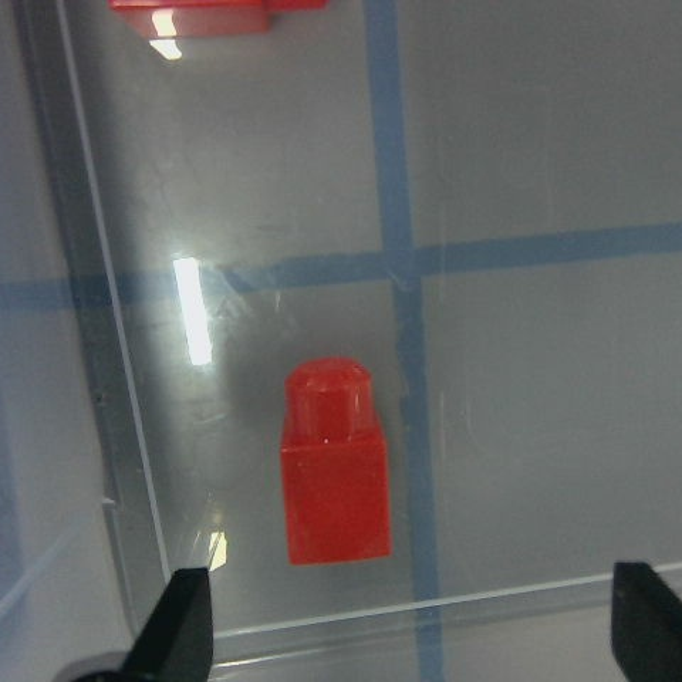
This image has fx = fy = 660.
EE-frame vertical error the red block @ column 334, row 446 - up 2.4 cm
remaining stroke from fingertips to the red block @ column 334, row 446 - 3.1 cm
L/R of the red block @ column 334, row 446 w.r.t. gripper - left
